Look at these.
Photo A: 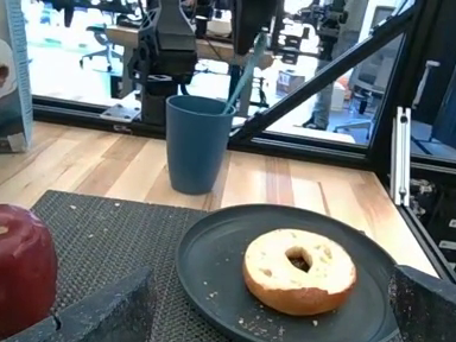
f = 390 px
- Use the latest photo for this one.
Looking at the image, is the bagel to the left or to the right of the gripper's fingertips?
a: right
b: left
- a: right
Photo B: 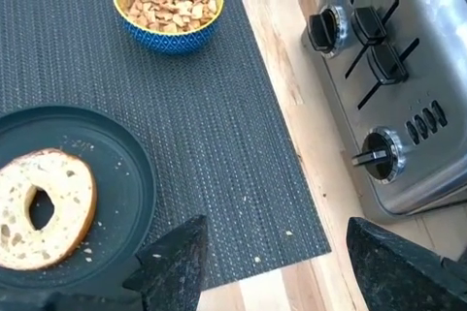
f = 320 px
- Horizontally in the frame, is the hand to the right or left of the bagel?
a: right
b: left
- a: right
